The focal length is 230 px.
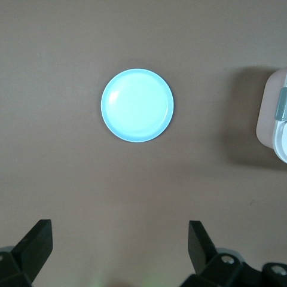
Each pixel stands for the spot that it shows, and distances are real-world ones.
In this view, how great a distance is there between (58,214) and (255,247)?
57.3 cm

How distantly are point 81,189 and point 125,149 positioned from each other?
0.171 m

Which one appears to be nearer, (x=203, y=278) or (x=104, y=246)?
(x=203, y=278)

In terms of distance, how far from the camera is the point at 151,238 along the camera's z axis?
667 millimetres

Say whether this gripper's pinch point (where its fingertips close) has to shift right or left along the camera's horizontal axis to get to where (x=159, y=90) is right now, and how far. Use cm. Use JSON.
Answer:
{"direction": "right", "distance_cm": 5.8}

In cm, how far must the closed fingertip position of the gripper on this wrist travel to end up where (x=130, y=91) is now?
47.8

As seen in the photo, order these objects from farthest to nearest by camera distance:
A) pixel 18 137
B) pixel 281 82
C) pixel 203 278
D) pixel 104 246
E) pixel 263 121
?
pixel 104 246
pixel 18 137
pixel 263 121
pixel 281 82
pixel 203 278

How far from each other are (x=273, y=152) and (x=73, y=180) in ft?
1.803

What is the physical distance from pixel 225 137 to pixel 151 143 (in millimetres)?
199

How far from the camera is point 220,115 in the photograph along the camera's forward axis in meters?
0.616

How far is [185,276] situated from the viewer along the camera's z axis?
26.99 inches

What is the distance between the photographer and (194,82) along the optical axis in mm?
603

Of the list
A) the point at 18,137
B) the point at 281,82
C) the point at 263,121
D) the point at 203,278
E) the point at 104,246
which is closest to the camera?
the point at 203,278

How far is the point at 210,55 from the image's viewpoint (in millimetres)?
594

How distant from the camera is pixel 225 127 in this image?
2.036ft

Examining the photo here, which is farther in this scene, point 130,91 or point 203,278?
point 130,91

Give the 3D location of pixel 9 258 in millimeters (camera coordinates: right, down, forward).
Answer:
(-62, 53, 102)

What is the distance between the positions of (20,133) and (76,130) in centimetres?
15.7

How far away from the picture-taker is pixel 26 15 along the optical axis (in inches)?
22.73

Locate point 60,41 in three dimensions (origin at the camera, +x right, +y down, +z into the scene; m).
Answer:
(-0.215, -0.262, 0.587)

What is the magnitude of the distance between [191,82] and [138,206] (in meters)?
0.363

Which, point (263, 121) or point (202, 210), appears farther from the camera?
point (202, 210)

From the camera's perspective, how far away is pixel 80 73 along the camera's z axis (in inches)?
23.57

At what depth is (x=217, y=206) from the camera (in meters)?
0.653

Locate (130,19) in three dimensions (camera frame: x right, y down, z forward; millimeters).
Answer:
(-34, -311, 580)

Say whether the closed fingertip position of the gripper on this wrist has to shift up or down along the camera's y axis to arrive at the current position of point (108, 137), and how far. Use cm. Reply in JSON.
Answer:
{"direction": "up", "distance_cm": 8.1}

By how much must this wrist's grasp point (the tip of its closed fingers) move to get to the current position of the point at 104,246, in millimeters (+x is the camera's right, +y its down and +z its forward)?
(-99, 237, 508)
